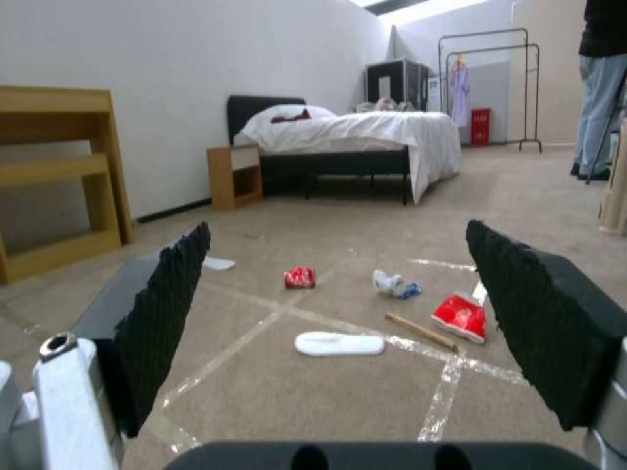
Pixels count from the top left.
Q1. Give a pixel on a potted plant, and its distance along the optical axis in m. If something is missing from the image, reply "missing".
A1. missing

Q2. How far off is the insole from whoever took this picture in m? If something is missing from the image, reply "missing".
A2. 0.98 metres.

